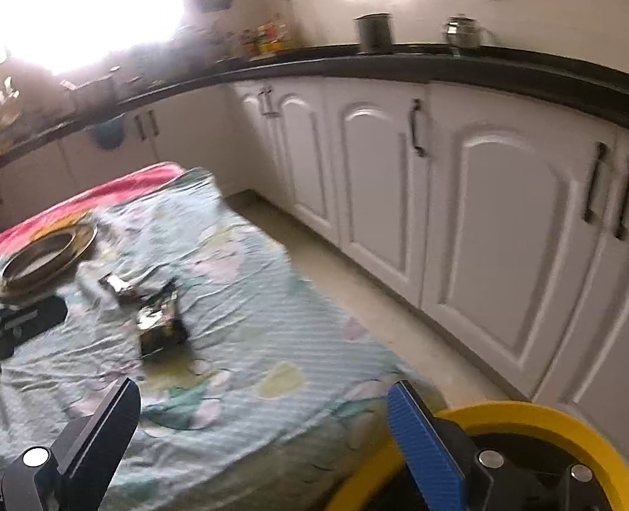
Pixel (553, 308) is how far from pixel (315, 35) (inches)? ~70.5 in
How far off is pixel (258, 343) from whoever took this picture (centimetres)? Estimated at 27.2 cm.
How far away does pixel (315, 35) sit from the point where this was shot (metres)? Around 1.711 m.
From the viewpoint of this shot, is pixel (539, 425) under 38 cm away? Yes
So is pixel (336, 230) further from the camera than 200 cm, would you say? No
